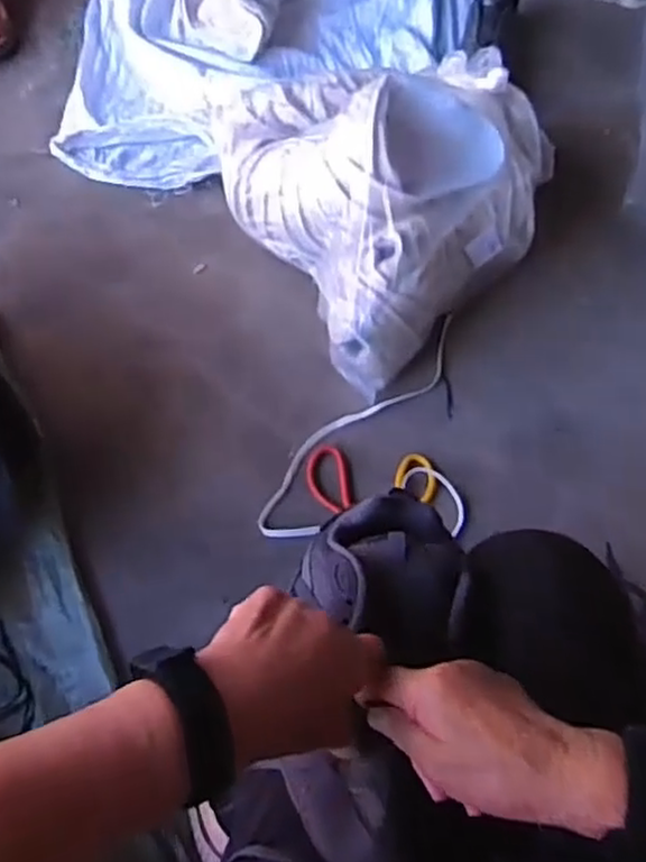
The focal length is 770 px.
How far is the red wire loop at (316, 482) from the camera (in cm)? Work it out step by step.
Edges: (327, 444), (336, 515)
Real span ≈ 9.2 cm
Span in pixels = √((336 − 327)² + (515 − 444)²) = 72 px
Depth = focal length × real span ÷ span in pixels = 770 × 9.2 ÷ 72 = 98.4 cm
